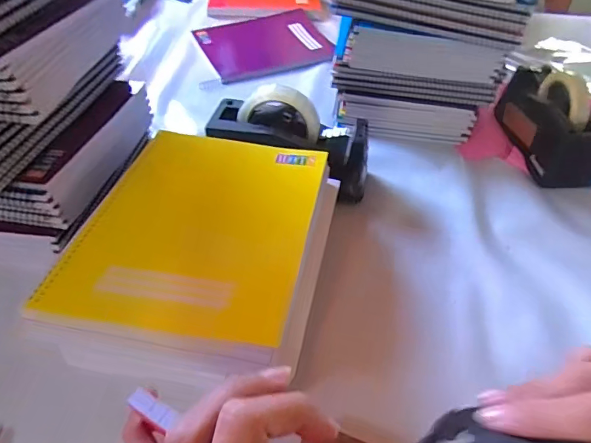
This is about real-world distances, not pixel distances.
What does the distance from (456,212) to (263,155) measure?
0.26 metres

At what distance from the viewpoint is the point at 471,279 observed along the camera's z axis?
48.1 centimetres

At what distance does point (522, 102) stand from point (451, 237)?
0.27 meters

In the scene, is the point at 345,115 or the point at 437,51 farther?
the point at 345,115

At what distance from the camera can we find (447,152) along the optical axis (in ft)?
2.09

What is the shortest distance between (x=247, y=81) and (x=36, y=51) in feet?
1.44

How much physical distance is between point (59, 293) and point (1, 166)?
12.7cm

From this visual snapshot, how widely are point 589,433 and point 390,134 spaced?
0.56 metres

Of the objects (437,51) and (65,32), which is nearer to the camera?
(65,32)

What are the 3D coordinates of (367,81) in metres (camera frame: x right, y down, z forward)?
(0.108, -0.207, 0.638)

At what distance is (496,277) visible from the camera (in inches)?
18.88

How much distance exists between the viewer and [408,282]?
48.4 centimetres

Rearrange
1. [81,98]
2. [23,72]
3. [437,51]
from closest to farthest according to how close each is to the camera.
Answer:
[23,72] → [81,98] → [437,51]

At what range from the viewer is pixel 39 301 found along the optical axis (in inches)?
14.28

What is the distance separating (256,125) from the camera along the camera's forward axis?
1.806 feet

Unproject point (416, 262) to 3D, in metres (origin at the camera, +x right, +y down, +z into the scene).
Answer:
(0.142, 0.047, 0.504)

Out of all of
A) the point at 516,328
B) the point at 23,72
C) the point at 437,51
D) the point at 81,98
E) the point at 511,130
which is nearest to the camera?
the point at 23,72

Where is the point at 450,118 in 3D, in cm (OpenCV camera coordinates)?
(23.8, -15.8, 64.8)

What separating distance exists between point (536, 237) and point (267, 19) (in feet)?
2.25

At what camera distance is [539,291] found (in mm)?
466

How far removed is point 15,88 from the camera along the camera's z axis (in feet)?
1.20

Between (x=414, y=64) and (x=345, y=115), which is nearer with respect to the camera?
(x=414, y=64)

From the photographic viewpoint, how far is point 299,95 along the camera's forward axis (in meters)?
0.53
